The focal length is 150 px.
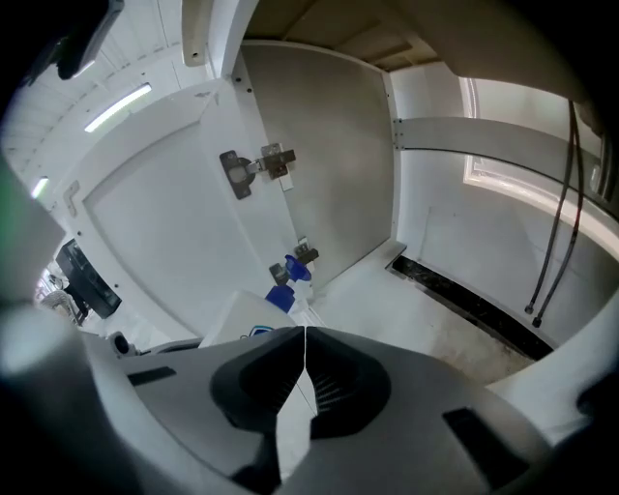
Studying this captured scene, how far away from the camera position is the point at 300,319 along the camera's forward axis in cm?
34.7

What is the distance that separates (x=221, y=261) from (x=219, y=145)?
6.12 inches

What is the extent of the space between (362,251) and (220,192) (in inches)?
15.10

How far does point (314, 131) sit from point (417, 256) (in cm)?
55.7

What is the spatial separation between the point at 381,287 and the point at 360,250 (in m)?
0.123

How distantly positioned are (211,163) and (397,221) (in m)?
0.554

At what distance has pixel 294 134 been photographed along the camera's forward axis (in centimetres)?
19.7

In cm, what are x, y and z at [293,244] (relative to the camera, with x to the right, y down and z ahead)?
(-2.7, -1.5, 27.4)

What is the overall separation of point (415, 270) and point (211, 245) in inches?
26.60

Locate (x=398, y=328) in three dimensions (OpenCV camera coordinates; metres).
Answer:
(0.184, 0.154, 0.249)

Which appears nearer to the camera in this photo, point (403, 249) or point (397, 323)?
point (397, 323)

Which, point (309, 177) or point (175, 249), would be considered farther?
point (309, 177)

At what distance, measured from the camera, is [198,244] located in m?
0.172

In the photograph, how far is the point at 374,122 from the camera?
0.865ft

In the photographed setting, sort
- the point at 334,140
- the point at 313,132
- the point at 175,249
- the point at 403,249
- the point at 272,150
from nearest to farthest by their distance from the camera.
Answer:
the point at 175,249 < the point at 272,150 < the point at 313,132 < the point at 334,140 < the point at 403,249

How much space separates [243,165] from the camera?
159 millimetres

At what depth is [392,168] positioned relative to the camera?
1.169 ft

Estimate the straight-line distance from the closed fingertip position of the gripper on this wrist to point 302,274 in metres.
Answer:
0.074

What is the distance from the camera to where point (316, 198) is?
26.8 centimetres

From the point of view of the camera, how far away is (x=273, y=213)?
207 mm

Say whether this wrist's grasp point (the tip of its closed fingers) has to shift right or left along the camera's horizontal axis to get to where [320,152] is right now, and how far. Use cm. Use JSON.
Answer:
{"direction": "right", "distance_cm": 3.0}

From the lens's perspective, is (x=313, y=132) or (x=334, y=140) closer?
(x=313, y=132)

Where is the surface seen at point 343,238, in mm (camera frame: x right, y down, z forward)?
(88, -34, 352)

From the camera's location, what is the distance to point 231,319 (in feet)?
0.359

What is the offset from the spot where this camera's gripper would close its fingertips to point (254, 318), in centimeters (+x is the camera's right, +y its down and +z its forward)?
(-4.0, 0.6, 1.2)

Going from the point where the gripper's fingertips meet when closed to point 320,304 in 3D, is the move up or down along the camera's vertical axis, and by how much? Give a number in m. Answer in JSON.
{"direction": "down", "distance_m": 0.072}

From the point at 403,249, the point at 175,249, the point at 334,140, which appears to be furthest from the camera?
the point at 403,249
